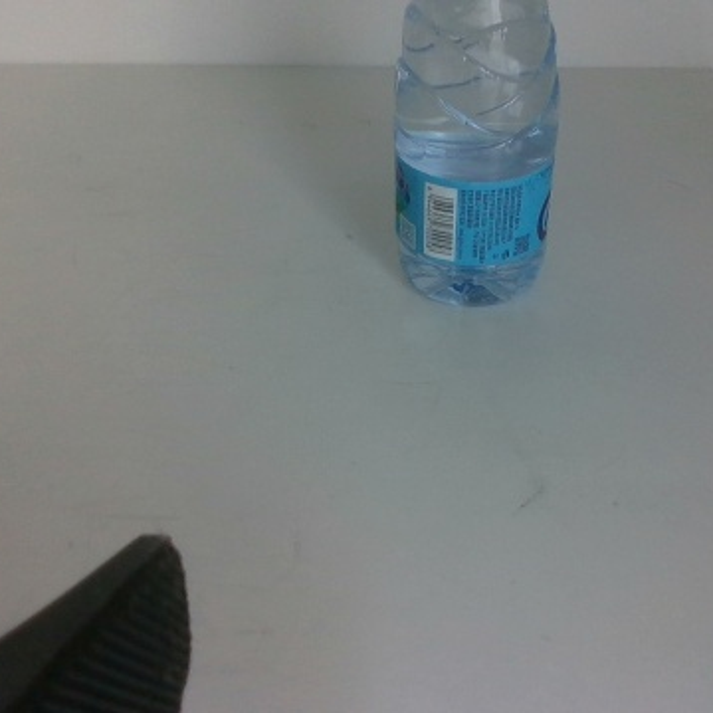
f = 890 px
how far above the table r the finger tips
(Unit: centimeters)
11.4 centimeters.
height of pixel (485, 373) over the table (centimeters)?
0.0 centimeters.
